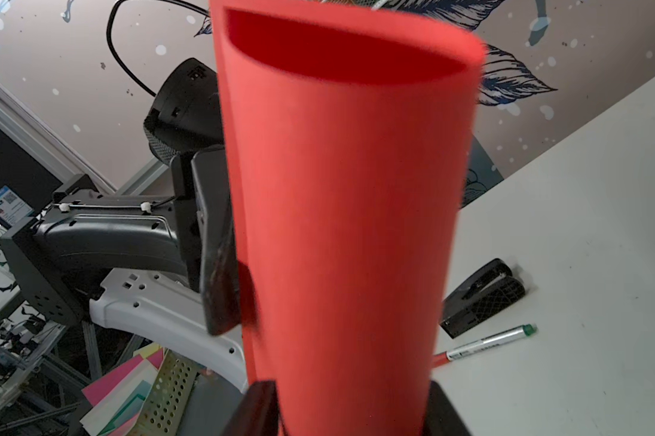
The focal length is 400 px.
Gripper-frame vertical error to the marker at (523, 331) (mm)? 249 mm down.
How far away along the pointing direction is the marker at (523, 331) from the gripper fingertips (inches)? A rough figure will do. 10 in.
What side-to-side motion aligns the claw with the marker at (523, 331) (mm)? 193 mm to the right.
